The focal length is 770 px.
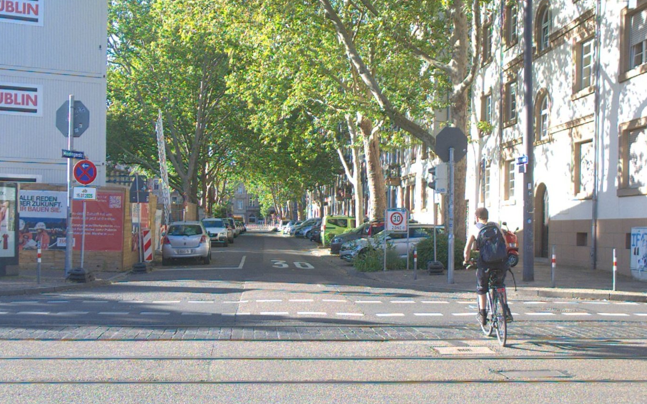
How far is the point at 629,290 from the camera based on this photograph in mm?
17816

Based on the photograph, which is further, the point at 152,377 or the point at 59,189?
the point at 59,189

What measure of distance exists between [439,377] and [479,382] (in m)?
0.41

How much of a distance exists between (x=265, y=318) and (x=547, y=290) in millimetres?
8023

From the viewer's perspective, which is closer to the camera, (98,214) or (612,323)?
(612,323)

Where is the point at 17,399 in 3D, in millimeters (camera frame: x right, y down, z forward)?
(-2669, 1643, 6659)

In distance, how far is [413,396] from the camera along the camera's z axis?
697cm

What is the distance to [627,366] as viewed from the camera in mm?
8753

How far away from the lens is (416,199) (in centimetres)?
5096

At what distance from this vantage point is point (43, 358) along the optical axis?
882 cm

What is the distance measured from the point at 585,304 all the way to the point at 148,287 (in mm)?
9981

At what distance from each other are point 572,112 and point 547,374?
19.4 metres

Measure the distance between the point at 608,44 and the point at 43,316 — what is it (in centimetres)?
1819

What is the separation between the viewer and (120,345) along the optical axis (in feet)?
32.1

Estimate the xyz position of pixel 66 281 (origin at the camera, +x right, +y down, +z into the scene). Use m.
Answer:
(-6.28, 1.86, 18.76)

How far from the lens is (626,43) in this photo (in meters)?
22.4

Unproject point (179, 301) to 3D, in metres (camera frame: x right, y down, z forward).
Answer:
(-2.91, 1.92, 15.50)

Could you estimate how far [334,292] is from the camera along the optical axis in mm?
17261

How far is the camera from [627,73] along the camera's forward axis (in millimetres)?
22074

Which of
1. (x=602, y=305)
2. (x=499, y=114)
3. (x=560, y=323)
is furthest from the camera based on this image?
(x=499, y=114)

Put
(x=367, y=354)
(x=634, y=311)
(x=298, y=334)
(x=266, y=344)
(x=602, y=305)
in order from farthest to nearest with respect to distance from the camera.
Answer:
(x=602, y=305), (x=634, y=311), (x=298, y=334), (x=266, y=344), (x=367, y=354)

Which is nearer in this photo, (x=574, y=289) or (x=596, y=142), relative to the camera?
(x=574, y=289)

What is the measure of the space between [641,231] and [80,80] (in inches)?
704
